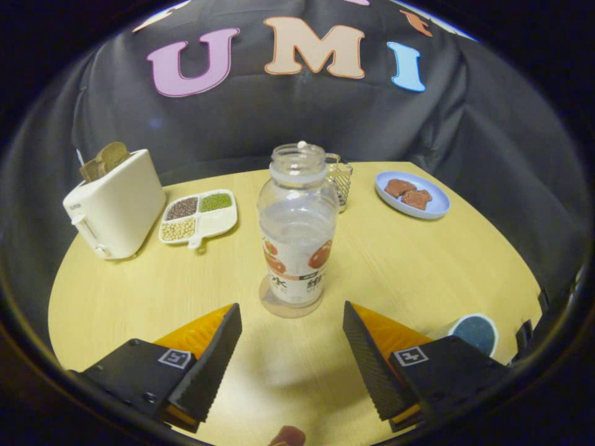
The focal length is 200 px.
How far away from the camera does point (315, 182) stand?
12.4cm

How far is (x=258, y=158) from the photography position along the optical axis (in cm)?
64.5

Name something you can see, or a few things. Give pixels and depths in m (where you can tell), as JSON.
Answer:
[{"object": "white toaster", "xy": [113, 205]}, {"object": "clear uncapped plastic bottle", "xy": [297, 230]}, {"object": "wooden table", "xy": [428, 267], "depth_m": 0.275}, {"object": "blue plate", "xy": [412, 194], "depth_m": 0.428}, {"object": "glass cup", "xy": [341, 178]}, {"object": "round coaster", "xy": [282, 306], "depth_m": 0.226}]

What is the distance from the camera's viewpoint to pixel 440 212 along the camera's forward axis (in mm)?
360

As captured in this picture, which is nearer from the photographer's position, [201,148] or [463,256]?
[463,256]

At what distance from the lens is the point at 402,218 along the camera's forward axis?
1.249ft

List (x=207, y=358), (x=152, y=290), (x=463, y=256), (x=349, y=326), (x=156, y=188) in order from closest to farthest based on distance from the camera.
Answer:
1. (x=207, y=358)
2. (x=349, y=326)
3. (x=152, y=290)
4. (x=463, y=256)
5. (x=156, y=188)

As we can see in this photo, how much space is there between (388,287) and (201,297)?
0.839 ft

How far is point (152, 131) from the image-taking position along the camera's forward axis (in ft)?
1.541

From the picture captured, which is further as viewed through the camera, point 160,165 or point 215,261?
point 160,165

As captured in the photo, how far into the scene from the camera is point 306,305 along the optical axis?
224mm

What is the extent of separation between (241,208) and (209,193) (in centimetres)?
9.2

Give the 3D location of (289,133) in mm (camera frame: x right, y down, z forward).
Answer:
(-27, -340, 611)

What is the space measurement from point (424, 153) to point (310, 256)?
35.41 inches

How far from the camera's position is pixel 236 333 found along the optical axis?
121 mm

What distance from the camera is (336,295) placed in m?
0.242

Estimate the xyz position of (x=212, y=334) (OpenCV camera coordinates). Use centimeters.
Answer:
(-4.9, 7.3, 9.2)

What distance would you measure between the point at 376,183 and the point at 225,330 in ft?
1.443
